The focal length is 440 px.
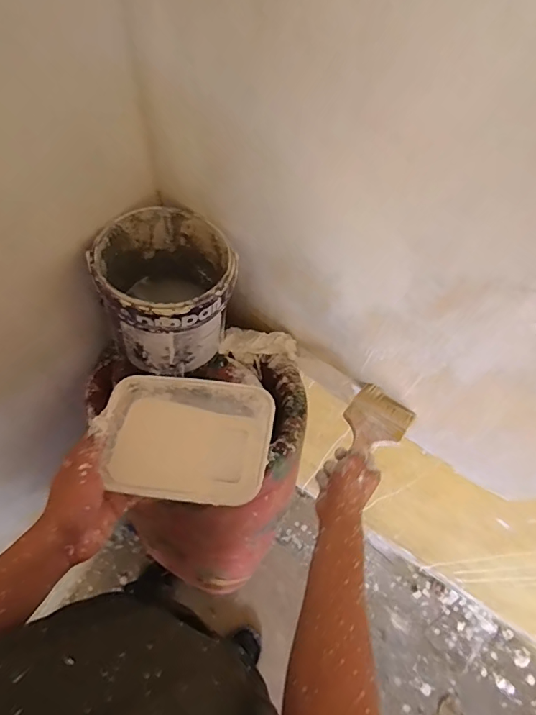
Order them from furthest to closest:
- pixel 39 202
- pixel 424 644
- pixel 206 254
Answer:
1. pixel 424 644
2. pixel 206 254
3. pixel 39 202

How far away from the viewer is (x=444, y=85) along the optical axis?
33.4 centimetres

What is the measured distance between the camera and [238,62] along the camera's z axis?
0.424 metres

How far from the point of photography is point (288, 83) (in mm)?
410

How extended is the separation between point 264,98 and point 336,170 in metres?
0.098

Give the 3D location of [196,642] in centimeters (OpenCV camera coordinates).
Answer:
(-6.5, 25.9, 40.4)

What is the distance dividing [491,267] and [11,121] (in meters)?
0.473

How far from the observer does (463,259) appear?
0.443 metres

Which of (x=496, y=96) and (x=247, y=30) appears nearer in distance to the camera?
(x=496, y=96)

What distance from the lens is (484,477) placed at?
72.7 centimetres

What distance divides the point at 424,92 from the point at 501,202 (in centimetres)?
11.2

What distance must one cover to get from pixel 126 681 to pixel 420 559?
1.143 meters

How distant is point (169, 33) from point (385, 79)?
0.222 m

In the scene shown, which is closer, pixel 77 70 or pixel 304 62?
pixel 304 62

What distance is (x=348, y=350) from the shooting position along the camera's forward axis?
2.220ft

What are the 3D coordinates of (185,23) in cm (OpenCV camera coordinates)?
(-7.8, -31.3, 41.7)

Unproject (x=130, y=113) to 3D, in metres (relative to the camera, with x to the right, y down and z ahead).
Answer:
(-0.158, -0.281, 0.512)

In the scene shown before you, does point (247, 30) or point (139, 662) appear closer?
point (139, 662)

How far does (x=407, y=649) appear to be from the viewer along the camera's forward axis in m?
1.204

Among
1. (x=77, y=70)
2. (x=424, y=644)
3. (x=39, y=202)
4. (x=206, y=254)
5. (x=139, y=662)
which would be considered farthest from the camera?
(x=424, y=644)

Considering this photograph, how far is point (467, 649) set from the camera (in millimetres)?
1222

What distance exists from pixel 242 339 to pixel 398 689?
1.069m

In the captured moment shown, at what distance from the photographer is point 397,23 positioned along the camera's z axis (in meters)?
0.322
